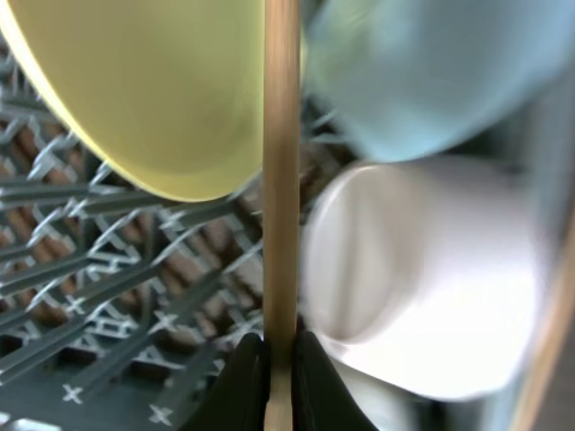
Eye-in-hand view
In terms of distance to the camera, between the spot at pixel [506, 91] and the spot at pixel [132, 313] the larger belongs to the spot at pixel [132, 313].
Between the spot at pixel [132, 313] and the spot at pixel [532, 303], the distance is 25.5 cm.
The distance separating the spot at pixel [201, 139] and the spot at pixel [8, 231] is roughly 22.1 cm.
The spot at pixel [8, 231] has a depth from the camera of 29.2 cm.
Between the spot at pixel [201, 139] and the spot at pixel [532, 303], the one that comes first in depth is the spot at pixel [532, 303].
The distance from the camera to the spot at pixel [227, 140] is 18.3 cm.
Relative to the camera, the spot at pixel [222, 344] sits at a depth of 28.3 cm.
